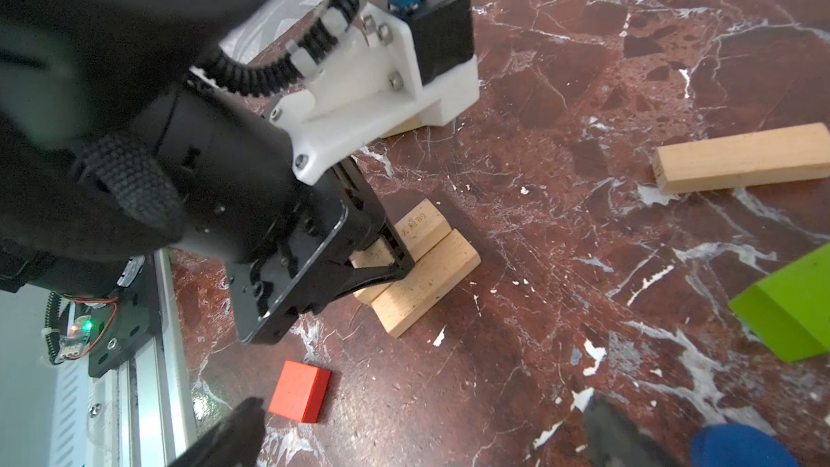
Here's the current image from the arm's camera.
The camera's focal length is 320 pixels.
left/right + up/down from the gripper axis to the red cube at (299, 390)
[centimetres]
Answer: You'd move 8 centimetres left and 9 centimetres down.
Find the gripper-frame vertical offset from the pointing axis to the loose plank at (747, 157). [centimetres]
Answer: You'd move 4 centimetres up.
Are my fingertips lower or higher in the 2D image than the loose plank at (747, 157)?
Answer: In the 2D image, the fingertips appear lower than the loose plank at (747, 157).
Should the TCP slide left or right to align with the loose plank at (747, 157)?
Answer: Pretty sure it's right.
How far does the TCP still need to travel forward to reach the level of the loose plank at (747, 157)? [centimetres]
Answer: Around 11 centimetres forward.
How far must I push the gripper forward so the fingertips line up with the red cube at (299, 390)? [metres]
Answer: I'd say 0.08 metres.
